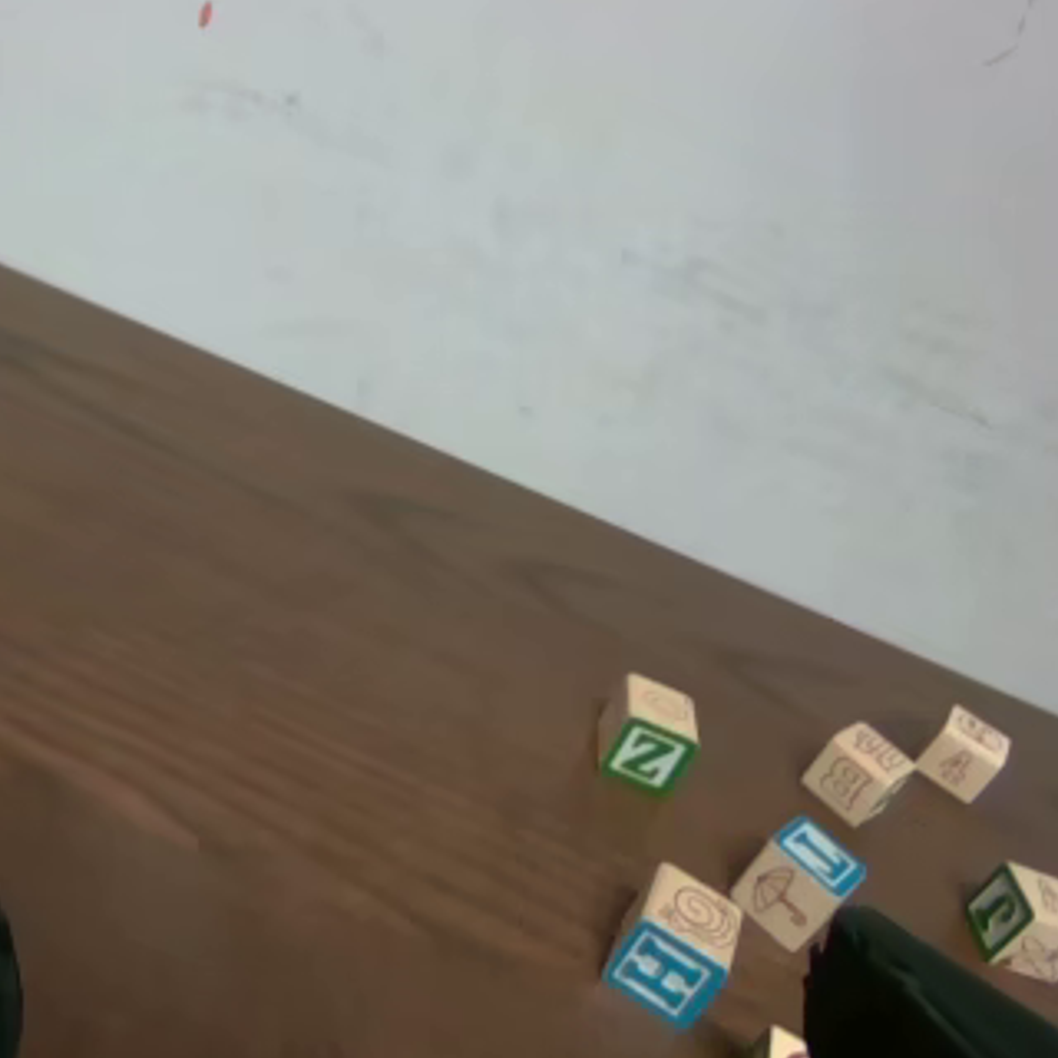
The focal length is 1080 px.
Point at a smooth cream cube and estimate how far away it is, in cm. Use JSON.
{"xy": [861, 772], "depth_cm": 45.4}
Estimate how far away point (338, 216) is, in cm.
56.8
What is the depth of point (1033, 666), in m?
0.631
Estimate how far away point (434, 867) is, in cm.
34.8
